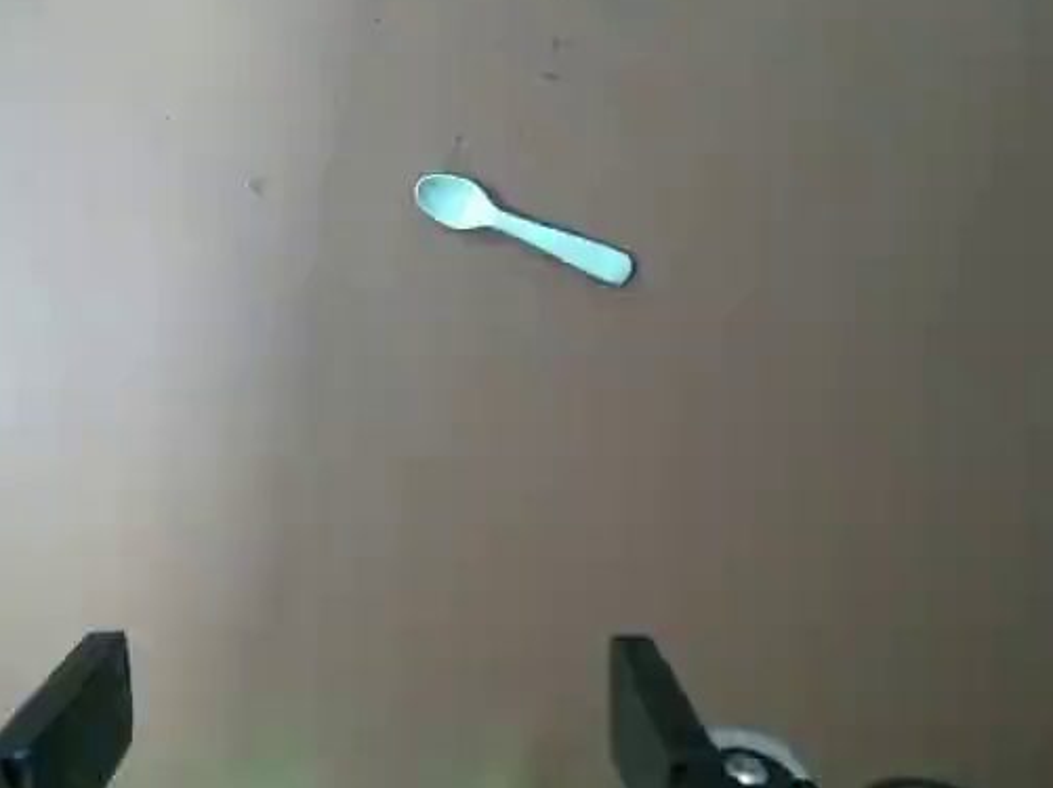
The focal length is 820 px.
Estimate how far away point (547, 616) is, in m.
0.619
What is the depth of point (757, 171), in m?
0.549
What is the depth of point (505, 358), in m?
0.578
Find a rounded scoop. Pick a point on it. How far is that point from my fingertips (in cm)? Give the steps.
Where the fingertips would meet: pixel (376, 643), depth ≈ 15.6 cm
Rounded scoop: pixel (452, 198), depth ≈ 55.4 cm
Forward = object depth - fingertip depth = 55.4 - 15.6 = 39.8 cm
Right of the fingertips ≈ 3.0 cm
Down from the fingertips ≈ -16.4 cm
Total distance = sqrt(forward^2 + right^2 + down^2) = sqrt(39.8^2 + 3.0^2 + (-16.4)^2) = 43.2 cm
